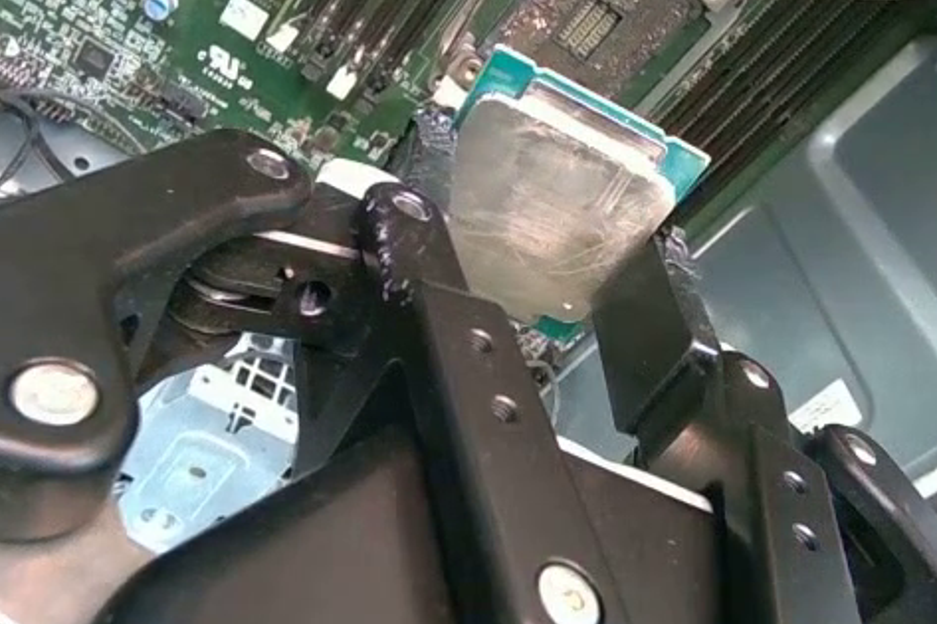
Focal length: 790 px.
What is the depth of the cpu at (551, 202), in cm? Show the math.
Actual size ≈ 3.9 cm
Opposite edges: (454, 150), (635, 248)
Apparent size = √((635 − 454)² + (248 − 150)²) = 206 px
Distance from the camera = focal length × actual size ÷ apparent size = 790 × 3.9 ÷ 206 = 15.0 cm
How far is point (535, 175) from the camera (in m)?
0.142
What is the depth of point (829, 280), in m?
0.245
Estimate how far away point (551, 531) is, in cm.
6.7
